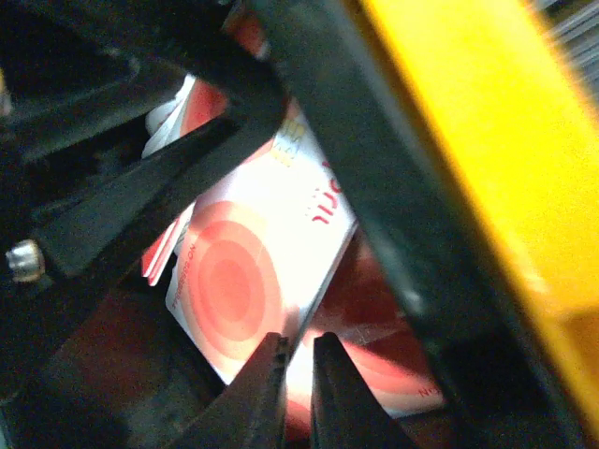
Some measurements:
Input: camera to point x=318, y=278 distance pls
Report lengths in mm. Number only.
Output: 91
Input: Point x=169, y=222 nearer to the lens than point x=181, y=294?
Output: yep
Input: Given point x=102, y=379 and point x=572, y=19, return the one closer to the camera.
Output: point x=572, y=19
